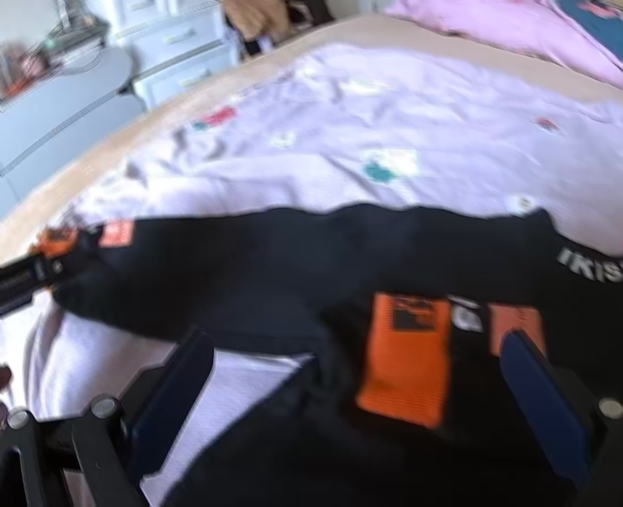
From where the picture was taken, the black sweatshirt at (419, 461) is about 17.1 centimetres away.
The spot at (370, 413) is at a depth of 19.5 centimetres.
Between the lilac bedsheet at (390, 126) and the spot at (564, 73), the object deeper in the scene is the spot at (564, 73).
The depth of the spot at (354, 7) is 275.1 centimetres.
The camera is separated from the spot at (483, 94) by 48.1 centimetres.
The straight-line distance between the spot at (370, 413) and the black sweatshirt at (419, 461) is 4.2 centimetres.
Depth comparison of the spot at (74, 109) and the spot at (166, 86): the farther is the spot at (166, 86).
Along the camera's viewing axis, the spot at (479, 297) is 24.4 centimetres out.
